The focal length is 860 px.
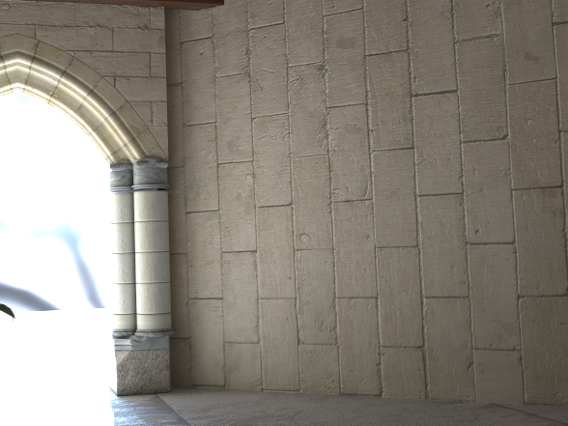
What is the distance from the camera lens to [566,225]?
17.6ft

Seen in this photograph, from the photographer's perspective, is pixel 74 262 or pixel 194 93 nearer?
pixel 194 93

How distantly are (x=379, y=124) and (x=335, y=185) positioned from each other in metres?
0.53

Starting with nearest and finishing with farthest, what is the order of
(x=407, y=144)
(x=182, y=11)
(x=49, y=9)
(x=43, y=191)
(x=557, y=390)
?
(x=557, y=390)
(x=407, y=144)
(x=49, y=9)
(x=182, y=11)
(x=43, y=191)

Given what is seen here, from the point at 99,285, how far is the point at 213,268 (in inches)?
79.7

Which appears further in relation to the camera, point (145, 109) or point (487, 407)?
point (145, 109)

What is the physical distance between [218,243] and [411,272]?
1.53 meters

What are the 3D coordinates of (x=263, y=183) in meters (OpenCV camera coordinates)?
(-0.16, -0.22, 6.36)

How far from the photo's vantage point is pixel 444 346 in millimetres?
5691

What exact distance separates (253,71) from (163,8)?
880 mm

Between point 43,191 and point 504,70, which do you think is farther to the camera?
point 43,191

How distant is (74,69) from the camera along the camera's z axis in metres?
6.34

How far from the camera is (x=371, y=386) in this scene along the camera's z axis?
591 cm

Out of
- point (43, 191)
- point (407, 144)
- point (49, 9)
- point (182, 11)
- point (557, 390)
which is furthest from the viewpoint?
point (43, 191)

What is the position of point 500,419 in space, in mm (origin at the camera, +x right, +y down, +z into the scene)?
(1240, 1184, 4950)

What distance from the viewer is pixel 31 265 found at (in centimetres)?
794

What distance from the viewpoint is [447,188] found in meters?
5.72

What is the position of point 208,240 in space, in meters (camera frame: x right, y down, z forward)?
(-0.58, 0.21, 6.56)

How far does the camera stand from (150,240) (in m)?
6.39

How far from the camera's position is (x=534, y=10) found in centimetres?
551

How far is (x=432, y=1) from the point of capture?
5.82m

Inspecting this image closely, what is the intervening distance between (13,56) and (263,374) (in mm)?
2970

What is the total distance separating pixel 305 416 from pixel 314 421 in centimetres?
17
